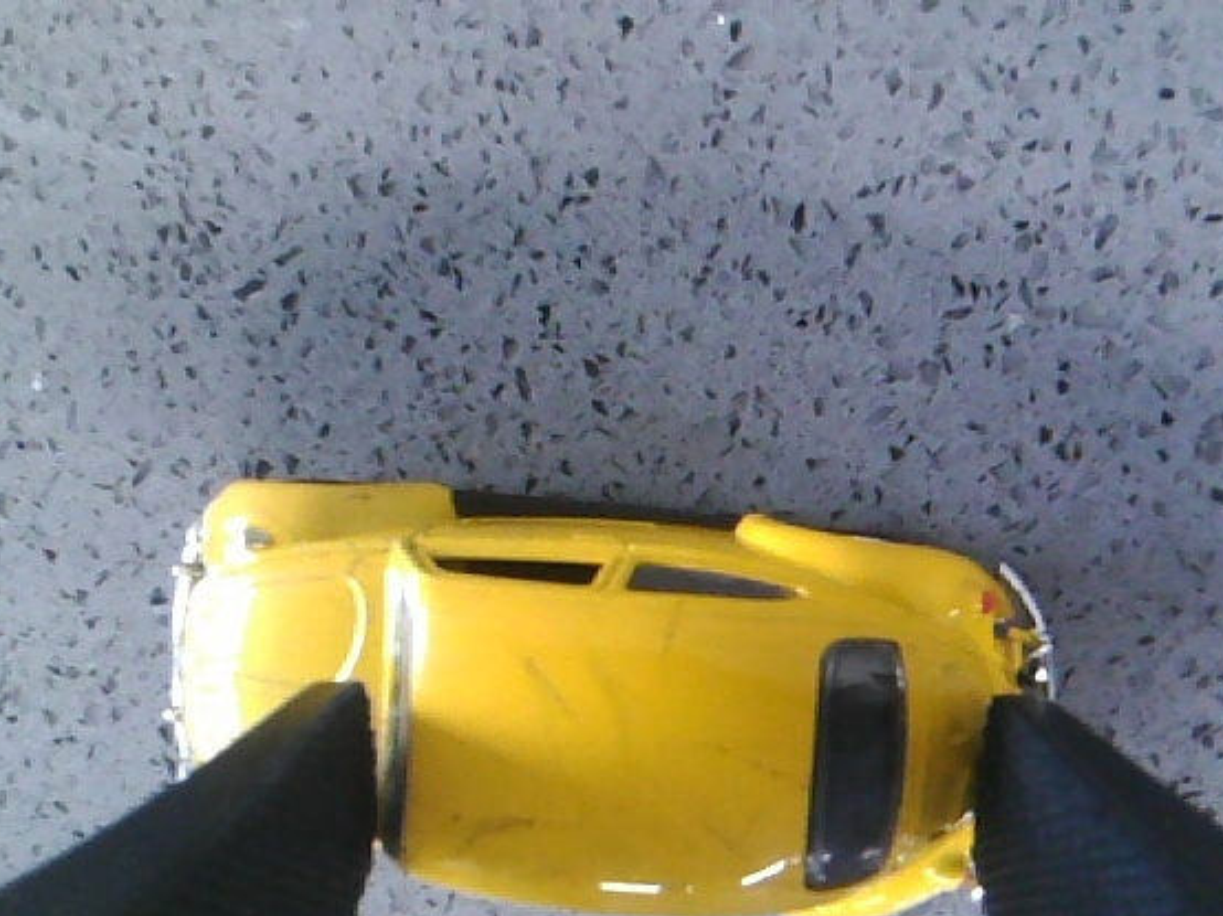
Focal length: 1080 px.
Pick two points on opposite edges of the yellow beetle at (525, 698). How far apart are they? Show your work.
True size ≈ 9.5 cm
Edges: (175, 665), (979, 741)
Apparent size = sqrt((979 - 175)^2 + (741 - 665)^2) = 808 px
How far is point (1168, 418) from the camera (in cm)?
13.8
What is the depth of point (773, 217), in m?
0.143
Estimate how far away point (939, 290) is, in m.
0.141
